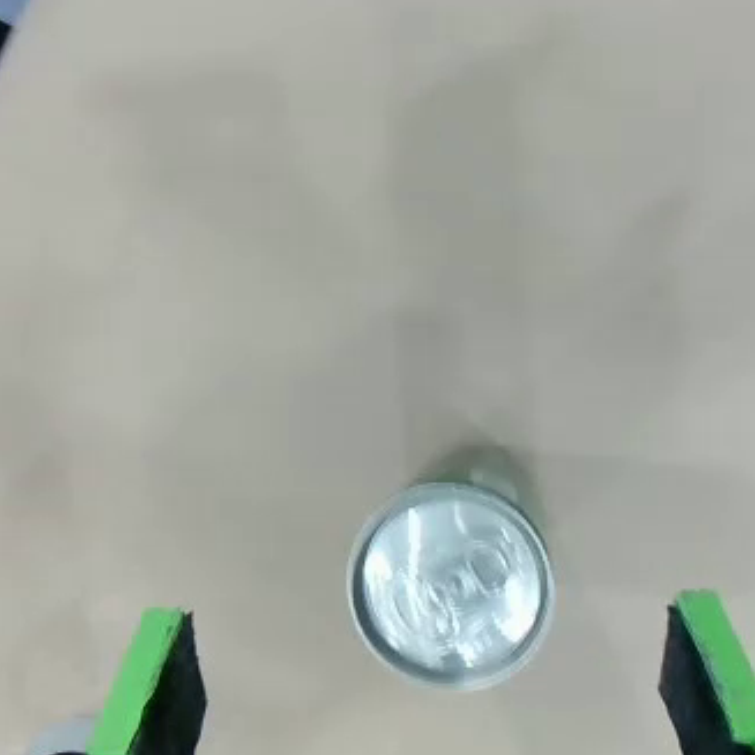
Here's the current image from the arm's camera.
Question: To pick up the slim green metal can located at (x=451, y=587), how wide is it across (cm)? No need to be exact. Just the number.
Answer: 5

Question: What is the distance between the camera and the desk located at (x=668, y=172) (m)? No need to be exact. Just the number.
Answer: 0.33

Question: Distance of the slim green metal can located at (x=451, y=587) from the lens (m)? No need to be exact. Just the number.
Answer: 0.21

